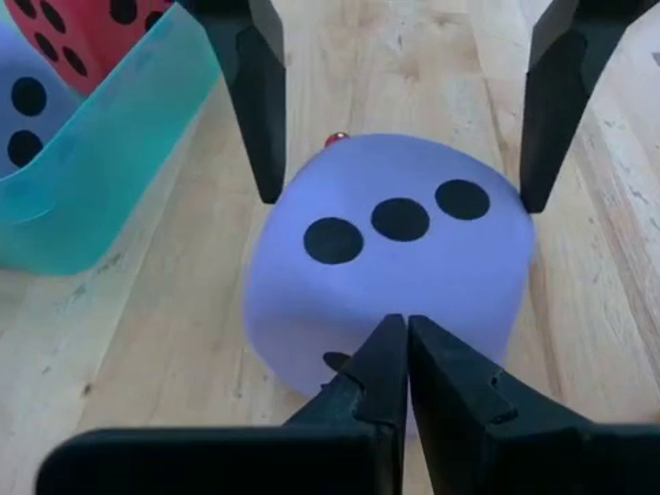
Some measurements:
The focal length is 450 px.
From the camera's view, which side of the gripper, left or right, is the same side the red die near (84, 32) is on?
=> Left
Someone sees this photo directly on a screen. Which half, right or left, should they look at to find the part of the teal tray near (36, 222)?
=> Left
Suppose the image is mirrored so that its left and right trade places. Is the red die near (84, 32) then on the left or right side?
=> Right
